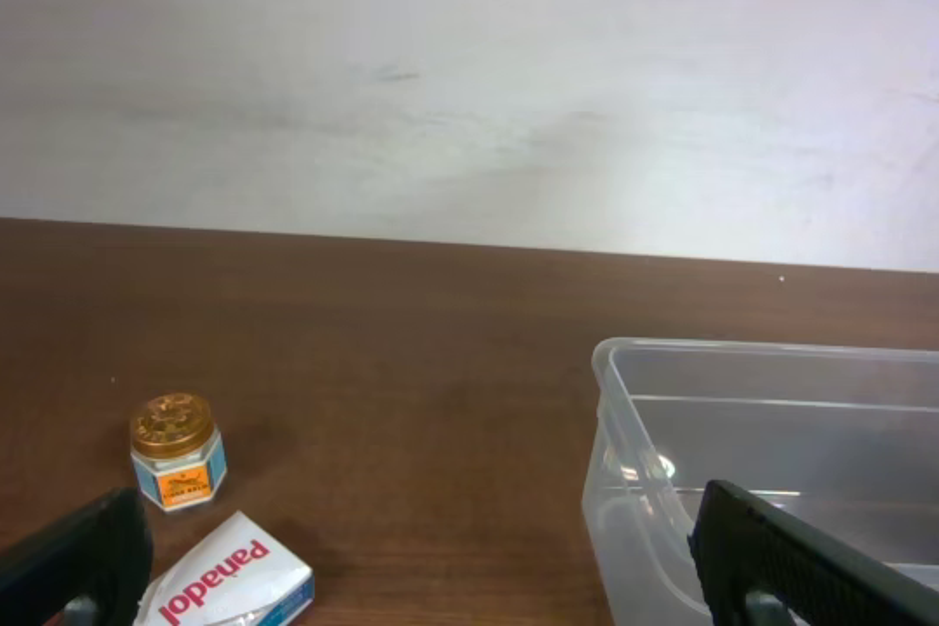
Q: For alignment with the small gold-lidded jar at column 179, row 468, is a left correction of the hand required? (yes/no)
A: Yes
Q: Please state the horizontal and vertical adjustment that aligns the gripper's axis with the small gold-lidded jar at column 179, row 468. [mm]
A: 121 left, 117 down
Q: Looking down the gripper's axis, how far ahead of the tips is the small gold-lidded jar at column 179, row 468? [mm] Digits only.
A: 143
